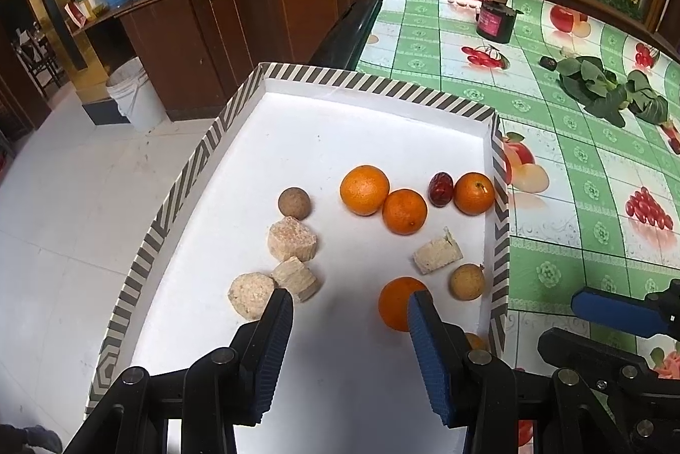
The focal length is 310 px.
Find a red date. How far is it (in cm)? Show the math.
Location: (440, 189)
Opposite edges: (440, 171), (440, 207)
Apparent size = 207 - 171 = 36 px
Physical size ≈ 2.7 cm
Distance from the camera = focal length × physical size / apparent size = 310 × 2.7 / 36 = 23.2 cm
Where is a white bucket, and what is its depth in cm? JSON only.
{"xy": [133, 94], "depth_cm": 125.1}
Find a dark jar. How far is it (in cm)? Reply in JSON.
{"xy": [495, 16], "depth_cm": 34.6}
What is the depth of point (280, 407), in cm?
16.0
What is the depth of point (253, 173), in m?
0.238
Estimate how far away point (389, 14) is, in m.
0.430
